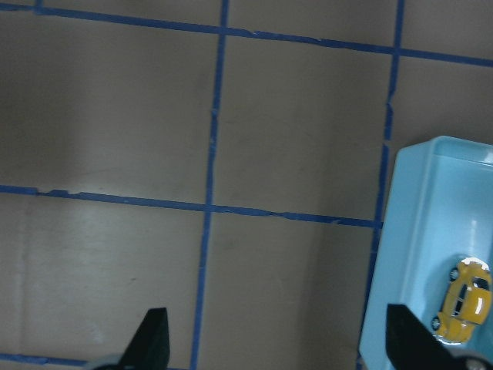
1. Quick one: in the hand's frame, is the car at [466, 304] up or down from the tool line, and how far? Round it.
down by 13 centimetres
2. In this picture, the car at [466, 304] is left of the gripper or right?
right
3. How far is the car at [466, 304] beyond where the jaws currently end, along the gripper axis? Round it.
around 30 centimetres
